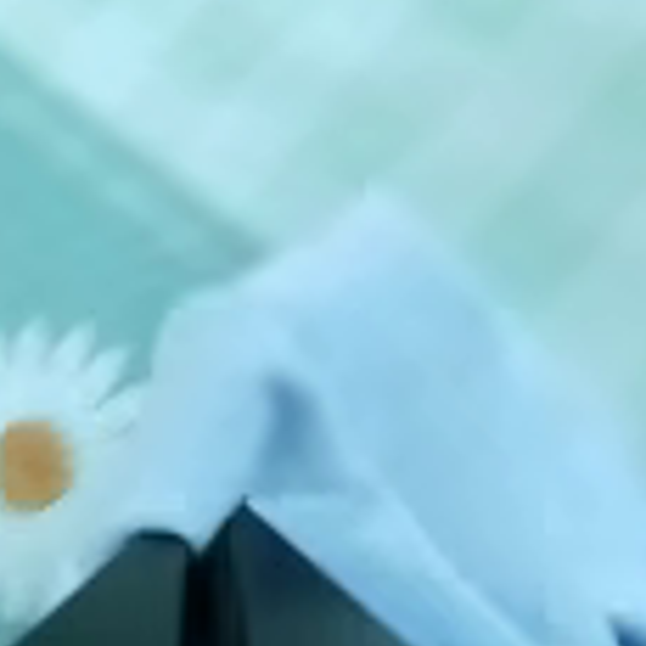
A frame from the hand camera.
Question: If I'm looking through this camera, how far away is pixel x=356, y=92?
Answer: 52.3cm.

Question: how far apart pixel x=115, y=626 and pixel x=513, y=272
Answer: 35.3cm.

Question: For pixel x=115, y=626 and pixel x=452, y=221, which is farther from the camera?
Answer: Pixel x=452, y=221.

Question: Less than 22cm from the camera: is that where pixel x=452, y=199 is?
Answer: Nope.

Question: From pixel x=452, y=221, how far is pixel x=452, y=199?
Answer: 0.9cm.

